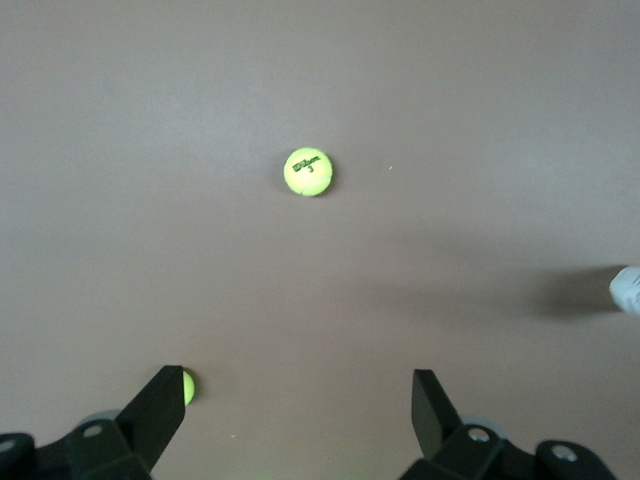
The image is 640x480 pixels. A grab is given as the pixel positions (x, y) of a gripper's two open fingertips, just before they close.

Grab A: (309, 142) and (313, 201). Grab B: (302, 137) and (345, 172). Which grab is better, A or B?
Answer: A

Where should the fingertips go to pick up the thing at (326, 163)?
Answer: [[303, 201], [314, 143]]

